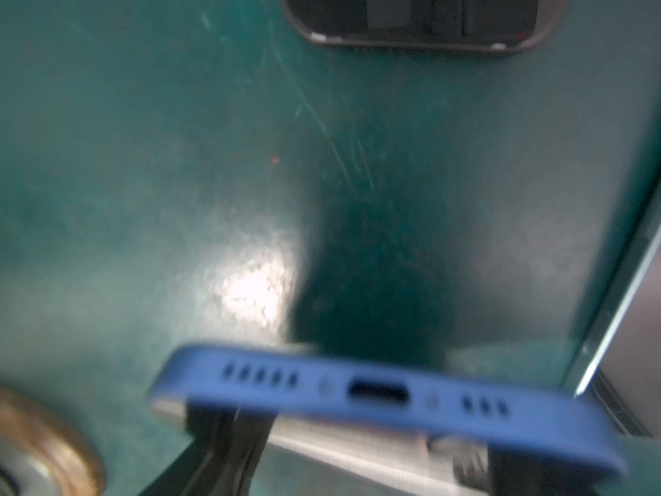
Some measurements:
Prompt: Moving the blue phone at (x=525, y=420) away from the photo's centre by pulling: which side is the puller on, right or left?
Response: right

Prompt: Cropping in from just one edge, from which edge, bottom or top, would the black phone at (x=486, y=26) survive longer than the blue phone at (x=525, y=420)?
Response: bottom

